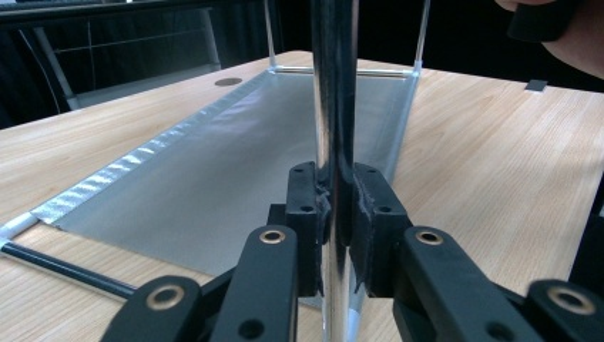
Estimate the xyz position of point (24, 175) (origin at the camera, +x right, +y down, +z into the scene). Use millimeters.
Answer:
(-285, 4, 315)

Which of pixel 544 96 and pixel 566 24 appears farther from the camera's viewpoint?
pixel 544 96

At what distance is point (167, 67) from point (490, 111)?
180.7 centimetres

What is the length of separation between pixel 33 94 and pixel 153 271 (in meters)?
1.794

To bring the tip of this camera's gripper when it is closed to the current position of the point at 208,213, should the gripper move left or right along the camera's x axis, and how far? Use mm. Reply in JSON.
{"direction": "left", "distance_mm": 84}

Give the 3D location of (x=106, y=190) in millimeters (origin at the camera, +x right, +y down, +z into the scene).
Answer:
(-180, 17, 282)

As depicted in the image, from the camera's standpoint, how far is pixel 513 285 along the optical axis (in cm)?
17.4

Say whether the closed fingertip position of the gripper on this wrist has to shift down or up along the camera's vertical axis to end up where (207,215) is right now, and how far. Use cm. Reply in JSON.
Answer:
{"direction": "down", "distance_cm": 2.7}

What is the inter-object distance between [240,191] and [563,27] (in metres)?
0.233

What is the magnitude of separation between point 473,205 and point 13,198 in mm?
396

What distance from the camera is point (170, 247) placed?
0.714ft

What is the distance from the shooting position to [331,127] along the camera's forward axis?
8.1cm

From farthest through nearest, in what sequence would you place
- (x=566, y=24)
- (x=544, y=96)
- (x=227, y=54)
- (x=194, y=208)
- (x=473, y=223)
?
(x=227, y=54), (x=544, y=96), (x=194, y=208), (x=473, y=223), (x=566, y=24)

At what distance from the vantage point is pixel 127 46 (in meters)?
1.644

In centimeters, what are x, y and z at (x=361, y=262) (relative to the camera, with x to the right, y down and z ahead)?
(1.6, 2.5, 8.4)

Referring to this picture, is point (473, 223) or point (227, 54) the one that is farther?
point (227, 54)

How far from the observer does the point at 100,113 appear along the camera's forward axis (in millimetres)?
463

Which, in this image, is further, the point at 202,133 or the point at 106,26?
the point at 106,26

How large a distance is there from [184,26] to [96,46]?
0.458 m

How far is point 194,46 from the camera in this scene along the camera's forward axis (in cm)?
179.1

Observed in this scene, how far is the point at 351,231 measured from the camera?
0.304 feet

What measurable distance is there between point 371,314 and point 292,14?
149.2cm

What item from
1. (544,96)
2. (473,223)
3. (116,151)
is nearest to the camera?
(473,223)

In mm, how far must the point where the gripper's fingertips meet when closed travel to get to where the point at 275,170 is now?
184

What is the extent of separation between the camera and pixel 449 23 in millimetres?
865

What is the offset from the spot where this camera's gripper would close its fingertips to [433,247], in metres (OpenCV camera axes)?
(0.019, 0.009, -0.046)

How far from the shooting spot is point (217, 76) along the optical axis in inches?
23.68
